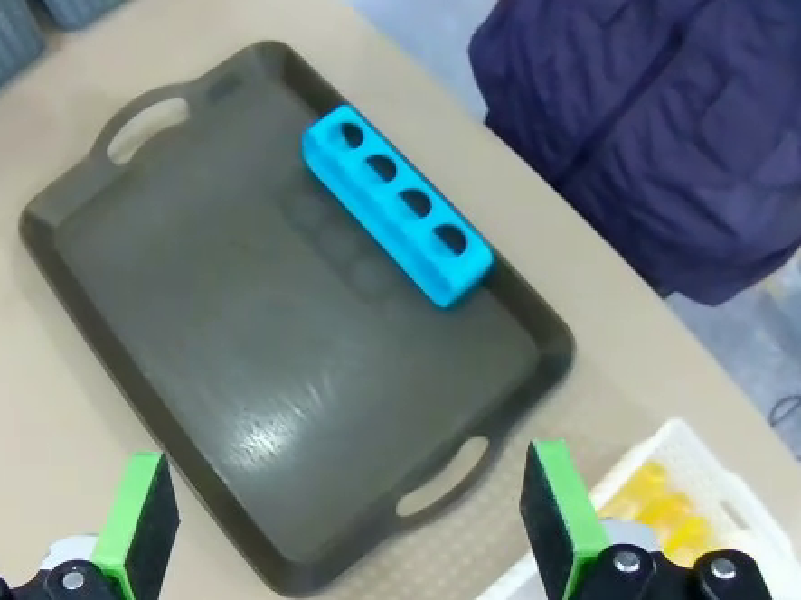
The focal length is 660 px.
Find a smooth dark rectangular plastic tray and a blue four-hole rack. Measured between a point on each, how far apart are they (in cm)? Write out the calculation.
Smooth dark rectangular plastic tray: pixel (212, 375), depth ≈ 49.0 cm
Blue four-hole rack: pixel (396, 205), depth ≈ 48.2 cm
Offset across the image ≈ 18.8 cm
Depth offset = 49.0 - 48.2 = 0.8 cm
Total distance = √(offset across the image² + depth offset²) = √(18.8² + 0.8²) = 18.8 cm
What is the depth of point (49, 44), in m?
0.613
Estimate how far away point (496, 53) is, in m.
0.633
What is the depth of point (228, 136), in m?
0.560
